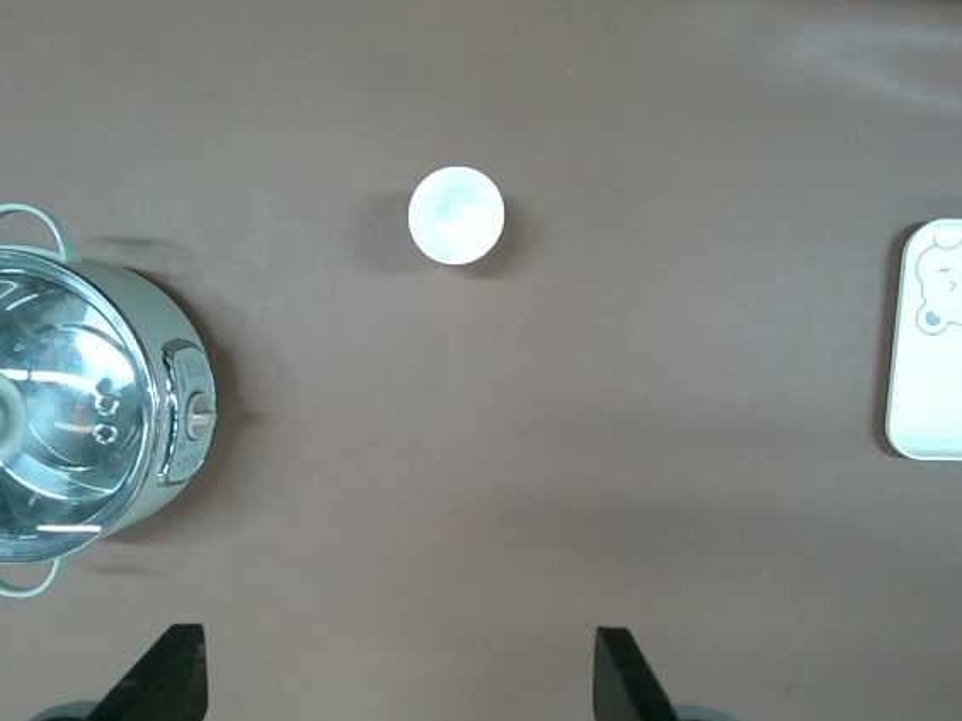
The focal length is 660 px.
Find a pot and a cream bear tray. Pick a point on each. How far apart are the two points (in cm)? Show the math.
Pot: pixel (55, 392), depth: about 57.0 cm
Cream bear tray: pixel (933, 413), depth: about 61.5 cm
Difference in the image plane: about 79.9 cm
Depth difference = 61.5 - 57.0 = 4.5 cm
Total distance = sqrt(difference in the image plane^2 + depth difference^2) = sqrt(79.9^2 + 4.5^2) = 80.0 cm
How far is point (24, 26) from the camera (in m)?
0.597
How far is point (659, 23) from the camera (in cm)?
59.0
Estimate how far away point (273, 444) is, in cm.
63.6
